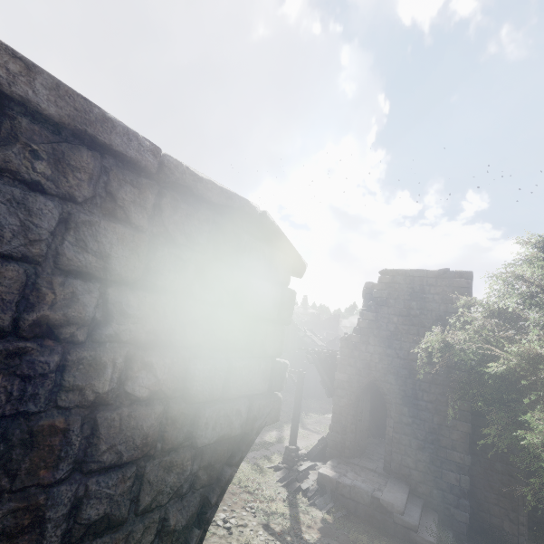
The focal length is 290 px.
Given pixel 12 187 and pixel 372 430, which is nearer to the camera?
pixel 12 187

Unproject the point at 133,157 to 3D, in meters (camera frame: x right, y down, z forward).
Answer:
(-0.99, -0.82, 2.08)

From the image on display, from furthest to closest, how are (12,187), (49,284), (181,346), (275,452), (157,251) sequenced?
(275,452) > (181,346) > (157,251) > (49,284) > (12,187)

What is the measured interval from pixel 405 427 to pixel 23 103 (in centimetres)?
1616

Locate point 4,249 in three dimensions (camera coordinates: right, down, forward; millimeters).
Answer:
(-1430, -121, 1584)

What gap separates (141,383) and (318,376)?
37254 mm

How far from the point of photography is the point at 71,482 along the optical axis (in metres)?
1.87

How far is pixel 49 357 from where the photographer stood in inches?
69.3

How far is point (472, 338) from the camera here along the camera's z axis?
839 cm

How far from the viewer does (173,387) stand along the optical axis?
2440 mm

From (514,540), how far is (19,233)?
18.5m

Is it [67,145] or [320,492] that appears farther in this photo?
[320,492]

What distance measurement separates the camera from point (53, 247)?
5.77 ft

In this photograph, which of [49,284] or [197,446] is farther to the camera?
[197,446]

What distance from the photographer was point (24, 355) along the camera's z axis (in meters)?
1.67

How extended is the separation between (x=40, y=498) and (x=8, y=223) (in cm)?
159

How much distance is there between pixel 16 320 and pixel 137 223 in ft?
3.00

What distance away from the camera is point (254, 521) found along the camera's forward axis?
973cm

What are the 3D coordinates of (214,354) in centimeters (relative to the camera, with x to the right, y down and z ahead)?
(-55, 78, 279)

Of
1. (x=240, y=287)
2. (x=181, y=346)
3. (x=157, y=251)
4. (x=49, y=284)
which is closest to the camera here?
(x=49, y=284)

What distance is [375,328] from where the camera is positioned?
15.1m

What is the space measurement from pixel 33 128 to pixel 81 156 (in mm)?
257

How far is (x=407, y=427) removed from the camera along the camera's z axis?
524 inches
